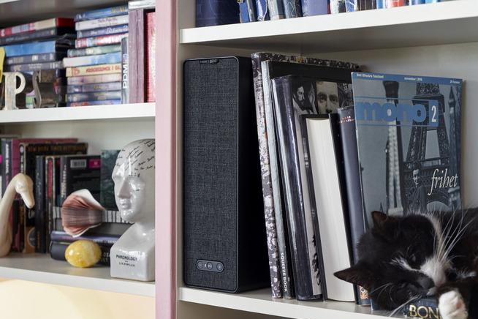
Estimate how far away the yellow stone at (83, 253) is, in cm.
174.9
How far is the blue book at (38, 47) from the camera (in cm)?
186.2
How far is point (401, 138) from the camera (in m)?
1.437
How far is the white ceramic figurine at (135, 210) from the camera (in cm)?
166.7
